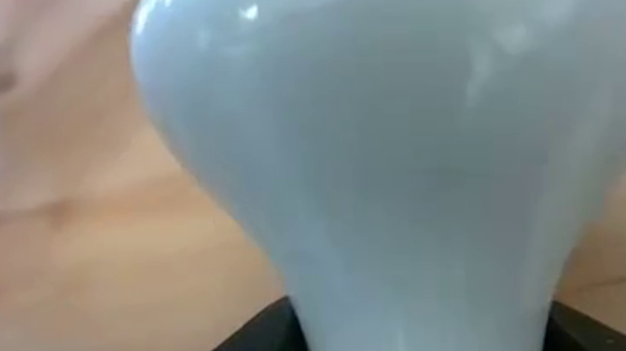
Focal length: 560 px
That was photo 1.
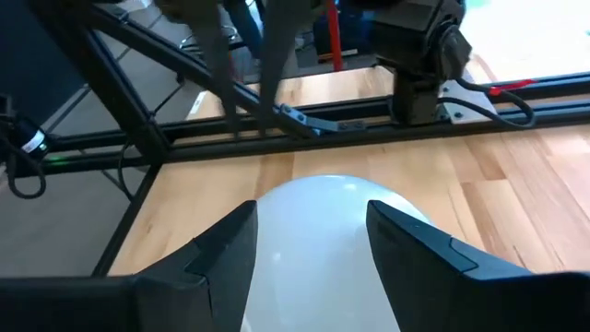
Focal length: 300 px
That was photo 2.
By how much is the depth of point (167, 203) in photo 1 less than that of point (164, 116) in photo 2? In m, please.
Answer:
0.315
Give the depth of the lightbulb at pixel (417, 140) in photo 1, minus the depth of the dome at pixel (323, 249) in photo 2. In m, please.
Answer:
-0.049
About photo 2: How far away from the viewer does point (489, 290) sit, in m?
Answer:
0.051
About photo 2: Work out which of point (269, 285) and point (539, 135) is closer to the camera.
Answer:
point (269, 285)
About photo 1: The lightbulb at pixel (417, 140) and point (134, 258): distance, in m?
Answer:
0.144
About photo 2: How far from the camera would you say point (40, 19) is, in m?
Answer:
0.284
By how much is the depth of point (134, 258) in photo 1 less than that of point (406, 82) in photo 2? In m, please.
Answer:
0.146
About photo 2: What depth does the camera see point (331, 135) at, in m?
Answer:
0.383
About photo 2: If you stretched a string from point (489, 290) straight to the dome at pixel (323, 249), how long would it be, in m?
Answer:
0.071
